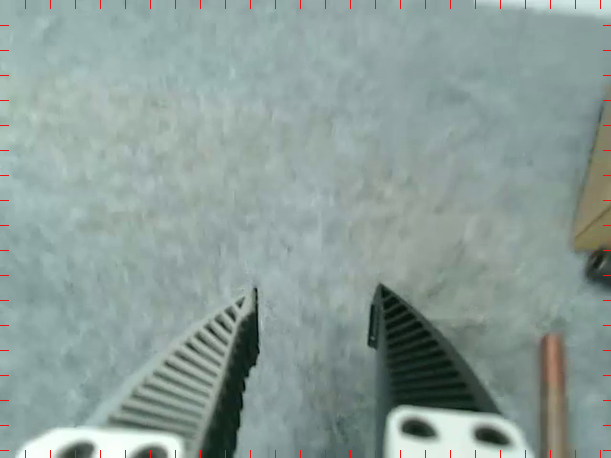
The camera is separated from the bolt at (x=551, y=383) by 19.0 centimetres.
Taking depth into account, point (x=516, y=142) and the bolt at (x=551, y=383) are 14.2 centimetres apart.
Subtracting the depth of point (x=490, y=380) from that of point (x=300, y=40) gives 9.9 centimetres.
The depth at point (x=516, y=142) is 26.3 centimetres.
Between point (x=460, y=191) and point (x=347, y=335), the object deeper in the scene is point (x=460, y=191).
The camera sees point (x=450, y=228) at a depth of 22.6 centimetres.
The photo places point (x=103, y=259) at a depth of 20.6 centimetres.
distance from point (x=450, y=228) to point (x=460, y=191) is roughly 2.7 centimetres
